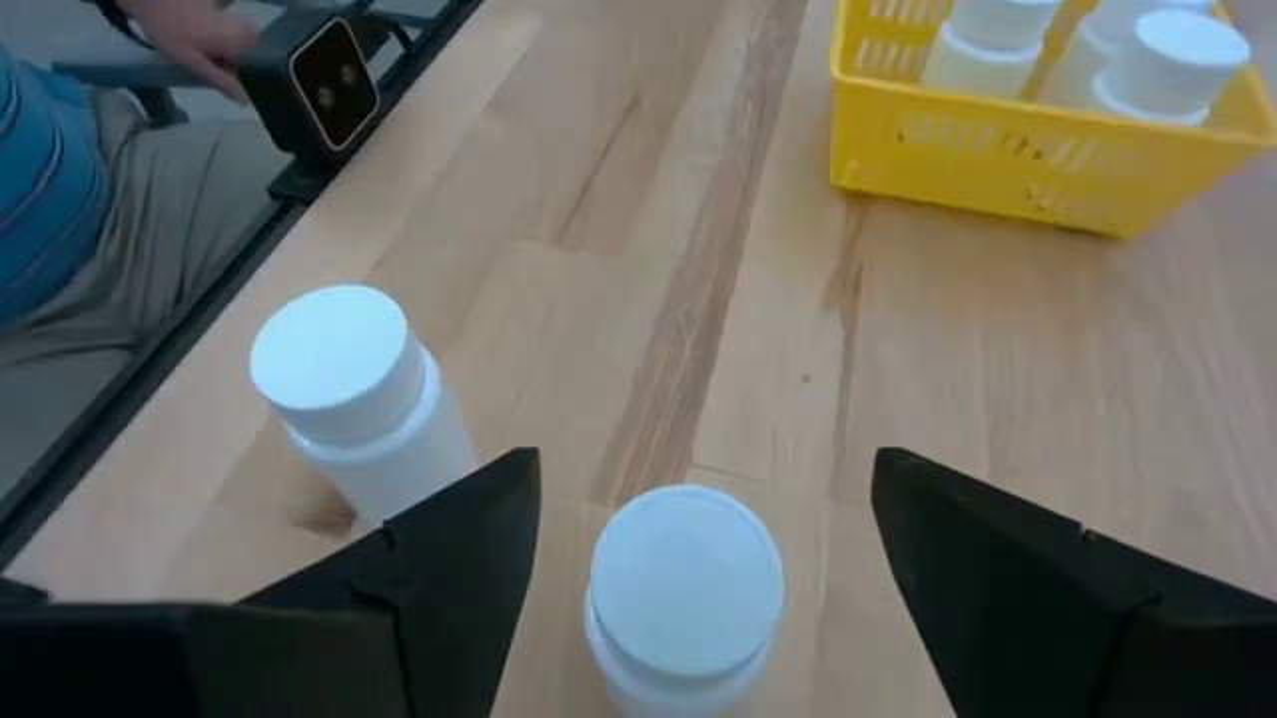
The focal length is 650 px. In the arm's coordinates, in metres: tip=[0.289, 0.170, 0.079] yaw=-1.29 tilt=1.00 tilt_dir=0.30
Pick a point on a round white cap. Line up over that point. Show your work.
Round white cap: pixel (685, 569)
Spot straight below the gripper: (699, 519)
Error right in the picture ≈ -0.003 m
Error up in the picture ≈ -0.010 m
Picture right, in the arm's axes = (cos(yaw), sin(yaw)) = (cos(-1.29), sin(-1.29)) = (0.277, -0.961)
Picture up, in the arm's axes = (-sin(yaw), cos(yaw)) = (0.961, 0.277)
Move = error right × picture right + error up × picture up = -0.003 × (0.277, -0.961) + (-0.010) × (0.961, 0.277) = (-0.010, 0.000) m
New position = tip + move = (0.289, 0.170) + (-0.010, 0.000) = (0.279, 0.170) m
Length of the move = √((-0.010)² + 0.000²) = 0.010 m
Lined up to begin with (within 0.02 m)? 0.010 < 0.02, so yes
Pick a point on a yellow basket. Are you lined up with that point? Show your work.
Yellow basket: pixel (1070, 168)
Spot straight below the gripper: (699, 519)
Error right in the picture ≈ 0.149 m
Error up in the picture ≈ 0.154 m
Picture right, in the arm's axes = (cos(yaw), sin(yaw)) = (cos(-1.29), sin(-1.29)) = (0.277, -0.961)
Picture up, in the arm's axes = (-sin(yaw), cos(yaw)) = (0.961, 0.277)
Move = error right × picture right + error up × picture up = 0.149 × (0.277, -0.961) + 0.154 × (0.961, 0.277) = (0.189, -0.101) m
New position = tip + move = (0.289, 0.170) + (0.189, -0.101) = (0.478, 0.069) m
Length of the move = √(0.189² + (-0.101)²) = 0.214 m
Lined up (within 0.02 m)? 0.214 ≥ 0.02, so no
